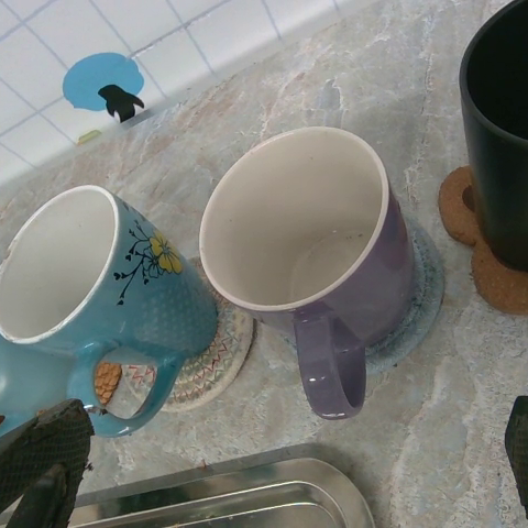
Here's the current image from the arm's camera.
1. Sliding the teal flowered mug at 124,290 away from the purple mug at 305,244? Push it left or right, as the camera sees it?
Left.
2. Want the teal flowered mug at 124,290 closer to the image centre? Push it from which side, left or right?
Left.
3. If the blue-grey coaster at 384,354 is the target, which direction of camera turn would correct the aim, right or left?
Right.
